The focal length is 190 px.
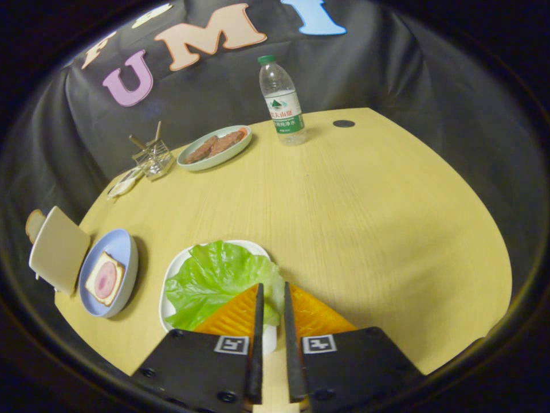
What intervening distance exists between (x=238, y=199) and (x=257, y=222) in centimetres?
7.0

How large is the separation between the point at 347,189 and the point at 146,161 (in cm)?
53.4

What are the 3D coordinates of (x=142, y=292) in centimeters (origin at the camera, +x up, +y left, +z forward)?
(-15.5, 21.5, 21.5)

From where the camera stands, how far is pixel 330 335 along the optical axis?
6.4 cm

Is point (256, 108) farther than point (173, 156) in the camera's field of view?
Yes

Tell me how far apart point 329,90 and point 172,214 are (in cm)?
66.0

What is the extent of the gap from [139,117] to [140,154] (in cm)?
44.6

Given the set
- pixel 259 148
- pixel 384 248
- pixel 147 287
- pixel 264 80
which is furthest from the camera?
pixel 259 148

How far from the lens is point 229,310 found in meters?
0.10

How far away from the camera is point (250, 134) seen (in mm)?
432

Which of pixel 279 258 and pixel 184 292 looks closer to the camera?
pixel 184 292

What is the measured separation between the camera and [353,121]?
16.89 inches

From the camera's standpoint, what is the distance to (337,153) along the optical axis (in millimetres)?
336

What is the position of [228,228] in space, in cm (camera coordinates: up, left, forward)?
(-3.6, 6.9, 27.0)

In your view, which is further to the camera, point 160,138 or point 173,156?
point 173,156

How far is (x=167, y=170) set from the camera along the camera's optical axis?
18.83 inches

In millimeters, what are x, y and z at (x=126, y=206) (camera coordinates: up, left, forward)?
(5, 434, 426)

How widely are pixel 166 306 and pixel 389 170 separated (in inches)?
16.02

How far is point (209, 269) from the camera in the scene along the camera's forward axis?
0.579 ft

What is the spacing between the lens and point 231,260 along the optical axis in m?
0.18

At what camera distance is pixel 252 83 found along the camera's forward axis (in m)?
0.55

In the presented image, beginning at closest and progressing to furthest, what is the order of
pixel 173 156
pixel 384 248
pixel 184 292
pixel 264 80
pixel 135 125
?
pixel 184 292
pixel 384 248
pixel 264 80
pixel 173 156
pixel 135 125
